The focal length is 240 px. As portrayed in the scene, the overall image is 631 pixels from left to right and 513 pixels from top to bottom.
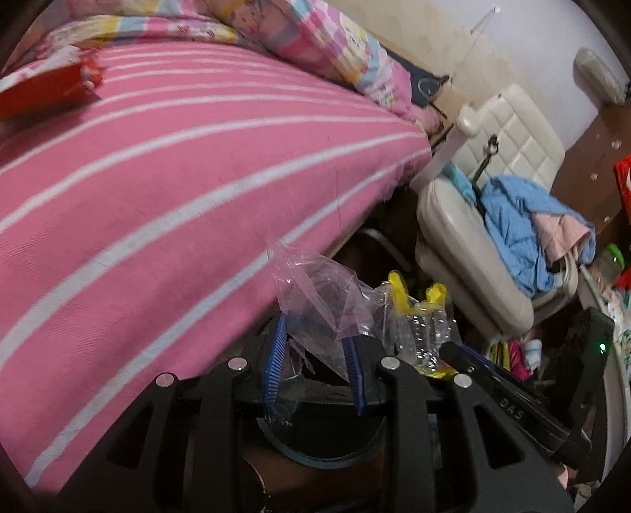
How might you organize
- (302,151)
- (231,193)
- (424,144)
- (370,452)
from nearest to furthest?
(231,193) < (302,151) < (370,452) < (424,144)

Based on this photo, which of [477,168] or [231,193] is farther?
[477,168]

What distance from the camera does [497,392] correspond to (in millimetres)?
105

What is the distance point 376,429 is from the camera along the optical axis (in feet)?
1.05

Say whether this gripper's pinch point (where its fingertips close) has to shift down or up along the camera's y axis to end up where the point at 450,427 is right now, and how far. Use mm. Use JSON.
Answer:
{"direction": "down", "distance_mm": 17}

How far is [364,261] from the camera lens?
3.201ft

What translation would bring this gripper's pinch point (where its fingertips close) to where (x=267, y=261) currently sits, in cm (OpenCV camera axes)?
(-4.0, -3.1, 8.1)

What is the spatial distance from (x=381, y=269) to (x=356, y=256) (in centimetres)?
12.7

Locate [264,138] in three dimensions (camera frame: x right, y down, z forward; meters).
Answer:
(-0.049, -0.118, 0.218)

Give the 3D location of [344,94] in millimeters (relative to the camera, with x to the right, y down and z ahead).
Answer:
(88, -454, 566)

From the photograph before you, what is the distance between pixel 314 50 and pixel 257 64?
23.2cm

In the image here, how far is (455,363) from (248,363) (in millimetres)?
170

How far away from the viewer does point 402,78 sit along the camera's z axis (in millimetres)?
828

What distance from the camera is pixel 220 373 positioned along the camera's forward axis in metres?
0.07

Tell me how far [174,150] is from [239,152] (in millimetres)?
58

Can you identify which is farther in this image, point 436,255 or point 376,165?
point 436,255

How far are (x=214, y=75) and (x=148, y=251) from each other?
1.062ft

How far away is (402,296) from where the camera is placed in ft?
0.65

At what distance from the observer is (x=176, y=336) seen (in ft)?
0.45

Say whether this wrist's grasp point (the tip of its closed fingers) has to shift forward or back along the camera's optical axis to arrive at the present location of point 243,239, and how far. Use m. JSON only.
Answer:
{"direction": "forward", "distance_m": 0.054}

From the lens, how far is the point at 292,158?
23.2 centimetres

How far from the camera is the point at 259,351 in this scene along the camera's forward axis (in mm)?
85

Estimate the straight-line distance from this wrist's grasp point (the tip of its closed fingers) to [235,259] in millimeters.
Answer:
84

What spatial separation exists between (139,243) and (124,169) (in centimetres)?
5.5

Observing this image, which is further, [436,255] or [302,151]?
[436,255]

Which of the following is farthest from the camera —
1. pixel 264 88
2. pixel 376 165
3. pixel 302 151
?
pixel 376 165

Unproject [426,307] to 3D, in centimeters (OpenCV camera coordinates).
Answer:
(10.3, 4.6, 20.1)
